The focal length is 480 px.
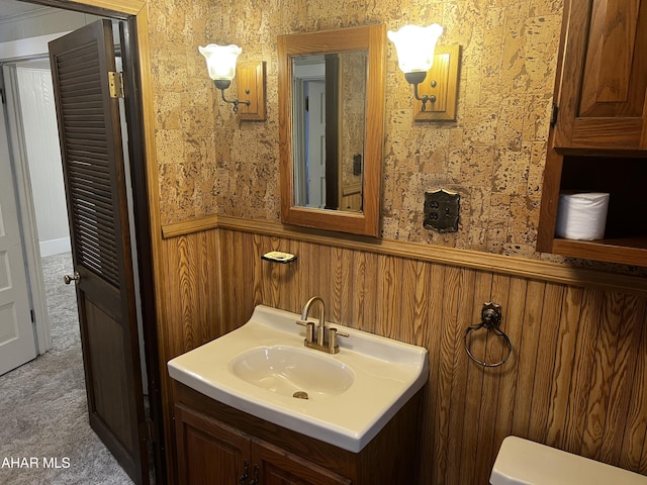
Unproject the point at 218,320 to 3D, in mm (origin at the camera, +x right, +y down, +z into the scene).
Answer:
(-502, 376, 2307)

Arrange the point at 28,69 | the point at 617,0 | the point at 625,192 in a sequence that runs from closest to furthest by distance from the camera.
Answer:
the point at 617,0 < the point at 625,192 < the point at 28,69

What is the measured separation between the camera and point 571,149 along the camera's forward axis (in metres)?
1.14

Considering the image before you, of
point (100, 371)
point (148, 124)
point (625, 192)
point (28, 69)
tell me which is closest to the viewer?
point (625, 192)

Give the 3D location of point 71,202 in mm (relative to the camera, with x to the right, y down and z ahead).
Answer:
(-1210, -192, 2305)

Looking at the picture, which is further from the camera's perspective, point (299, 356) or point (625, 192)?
point (299, 356)

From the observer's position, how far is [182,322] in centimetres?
213

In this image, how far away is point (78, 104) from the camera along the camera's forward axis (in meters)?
2.01

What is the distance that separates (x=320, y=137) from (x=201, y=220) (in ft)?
2.23

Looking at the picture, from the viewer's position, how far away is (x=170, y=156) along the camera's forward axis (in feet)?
6.38

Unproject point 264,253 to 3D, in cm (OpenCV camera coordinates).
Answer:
(-26, 5, 209)

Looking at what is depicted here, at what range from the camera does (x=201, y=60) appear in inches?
78.8

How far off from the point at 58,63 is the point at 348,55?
1326 mm

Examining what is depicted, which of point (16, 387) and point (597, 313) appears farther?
point (16, 387)

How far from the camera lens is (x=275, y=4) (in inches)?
71.7

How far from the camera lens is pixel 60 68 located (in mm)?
2088

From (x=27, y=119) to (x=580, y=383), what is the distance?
5807 millimetres

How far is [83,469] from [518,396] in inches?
81.1

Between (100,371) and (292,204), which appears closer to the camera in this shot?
(292,204)

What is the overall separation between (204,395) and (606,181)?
1436 millimetres

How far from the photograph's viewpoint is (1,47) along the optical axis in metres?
2.98

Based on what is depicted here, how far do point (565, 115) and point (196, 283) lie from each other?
1.61 meters

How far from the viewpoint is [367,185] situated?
1.69 metres
